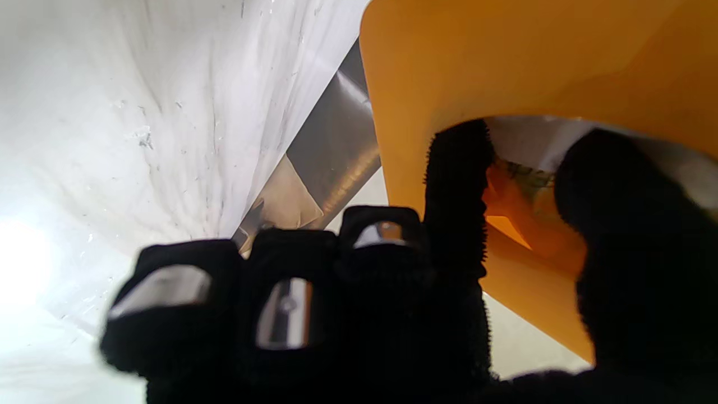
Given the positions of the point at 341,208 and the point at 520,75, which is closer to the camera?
the point at 520,75

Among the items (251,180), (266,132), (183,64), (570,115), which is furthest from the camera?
(251,180)

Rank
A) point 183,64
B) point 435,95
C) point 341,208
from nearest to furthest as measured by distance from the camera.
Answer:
point 435,95 < point 183,64 < point 341,208

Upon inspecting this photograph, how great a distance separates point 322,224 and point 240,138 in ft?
1.158

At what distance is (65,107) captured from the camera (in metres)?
0.150

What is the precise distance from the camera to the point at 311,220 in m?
0.705

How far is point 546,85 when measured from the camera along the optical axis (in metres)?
0.075

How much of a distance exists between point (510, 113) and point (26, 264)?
0.295m

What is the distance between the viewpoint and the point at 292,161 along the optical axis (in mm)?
663

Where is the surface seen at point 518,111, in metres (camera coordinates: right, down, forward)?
(0.044, -0.025, 0.084)

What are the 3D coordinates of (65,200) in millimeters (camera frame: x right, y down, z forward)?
(-186, -2, 192)

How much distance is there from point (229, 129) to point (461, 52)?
301 mm

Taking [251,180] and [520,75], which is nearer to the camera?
[520,75]

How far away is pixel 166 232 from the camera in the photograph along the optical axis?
1.233 ft

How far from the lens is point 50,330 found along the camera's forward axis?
0.944 feet

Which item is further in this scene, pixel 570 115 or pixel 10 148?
pixel 10 148

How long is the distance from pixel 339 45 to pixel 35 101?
0.409m

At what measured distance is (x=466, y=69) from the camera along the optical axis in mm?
88

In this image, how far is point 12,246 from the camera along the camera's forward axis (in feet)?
0.590

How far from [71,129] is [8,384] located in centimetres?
30.6

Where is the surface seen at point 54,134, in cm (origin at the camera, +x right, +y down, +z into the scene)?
(-15.5, -3.5, 15.4)

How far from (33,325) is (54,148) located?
0.203 meters

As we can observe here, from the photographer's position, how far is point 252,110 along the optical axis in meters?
0.353
